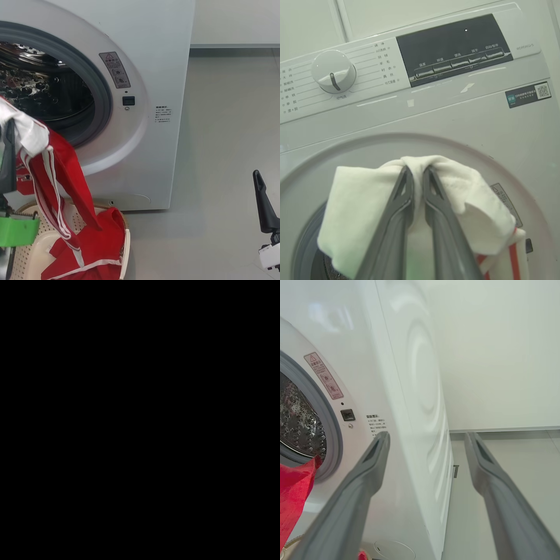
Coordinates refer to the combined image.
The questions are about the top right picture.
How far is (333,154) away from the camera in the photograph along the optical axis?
0.241m

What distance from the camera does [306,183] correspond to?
0.239 meters

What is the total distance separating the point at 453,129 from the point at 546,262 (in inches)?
9.33

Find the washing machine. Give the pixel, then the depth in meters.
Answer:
[462, 129], 0.248 meters

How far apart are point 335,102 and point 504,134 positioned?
21.8cm

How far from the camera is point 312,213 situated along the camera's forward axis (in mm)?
245

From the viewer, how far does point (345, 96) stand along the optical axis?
0.232m

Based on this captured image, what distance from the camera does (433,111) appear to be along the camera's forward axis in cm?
24.2

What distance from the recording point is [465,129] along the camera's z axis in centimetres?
24.8

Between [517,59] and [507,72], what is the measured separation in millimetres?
24

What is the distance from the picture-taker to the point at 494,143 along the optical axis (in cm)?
24.9

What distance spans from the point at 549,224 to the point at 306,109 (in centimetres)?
35.9

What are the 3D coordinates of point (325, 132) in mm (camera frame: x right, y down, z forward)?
(-120, -9, 237)

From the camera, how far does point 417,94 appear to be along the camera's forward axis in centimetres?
23.6

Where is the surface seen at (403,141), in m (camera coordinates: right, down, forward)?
(-0.022, 0.002, 0.248)
